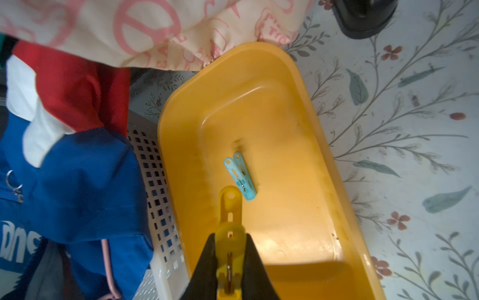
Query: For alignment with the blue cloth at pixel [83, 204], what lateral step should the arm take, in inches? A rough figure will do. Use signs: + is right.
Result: -4
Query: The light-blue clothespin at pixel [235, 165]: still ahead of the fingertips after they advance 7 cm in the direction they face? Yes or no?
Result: Yes.
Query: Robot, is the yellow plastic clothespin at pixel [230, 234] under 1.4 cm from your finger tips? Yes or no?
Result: No.
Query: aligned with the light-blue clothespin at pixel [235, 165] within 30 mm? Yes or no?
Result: Yes.
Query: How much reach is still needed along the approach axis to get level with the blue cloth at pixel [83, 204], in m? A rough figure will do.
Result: 0.03
